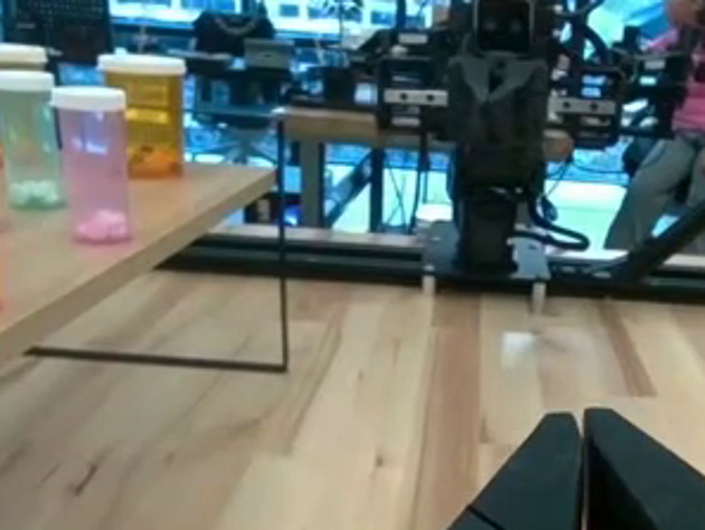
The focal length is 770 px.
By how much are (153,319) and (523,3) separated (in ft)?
1.266

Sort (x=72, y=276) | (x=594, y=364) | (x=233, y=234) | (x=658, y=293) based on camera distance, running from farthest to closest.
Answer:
(x=233, y=234) > (x=658, y=293) > (x=594, y=364) > (x=72, y=276)

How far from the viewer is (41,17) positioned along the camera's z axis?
172.87 inches

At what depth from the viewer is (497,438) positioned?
47.7 cm

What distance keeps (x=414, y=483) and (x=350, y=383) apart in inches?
5.25

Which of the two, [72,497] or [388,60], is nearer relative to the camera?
[72,497]

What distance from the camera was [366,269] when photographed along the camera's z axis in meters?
0.768

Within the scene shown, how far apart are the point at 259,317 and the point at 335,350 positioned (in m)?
0.093

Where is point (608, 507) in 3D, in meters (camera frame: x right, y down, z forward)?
(0.028, 0.027, 0.080)

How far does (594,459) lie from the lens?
0.085 metres

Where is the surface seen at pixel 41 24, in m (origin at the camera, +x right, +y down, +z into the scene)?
(-1.552, -1.220, 4.398)

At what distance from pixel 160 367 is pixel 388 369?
161 mm

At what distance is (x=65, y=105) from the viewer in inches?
12.90

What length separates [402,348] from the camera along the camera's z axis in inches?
24.15

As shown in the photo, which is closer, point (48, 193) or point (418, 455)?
point (48, 193)

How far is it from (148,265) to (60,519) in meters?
0.149

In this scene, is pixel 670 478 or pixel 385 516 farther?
pixel 385 516

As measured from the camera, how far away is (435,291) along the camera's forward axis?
0.748 metres

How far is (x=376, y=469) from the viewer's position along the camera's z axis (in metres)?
0.443

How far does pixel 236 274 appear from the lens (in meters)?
0.785

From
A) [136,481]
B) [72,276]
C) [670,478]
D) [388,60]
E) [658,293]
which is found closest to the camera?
[670,478]

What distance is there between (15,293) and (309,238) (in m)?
0.577

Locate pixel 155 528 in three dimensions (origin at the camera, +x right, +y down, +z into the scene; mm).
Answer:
(-95, 130, 396)
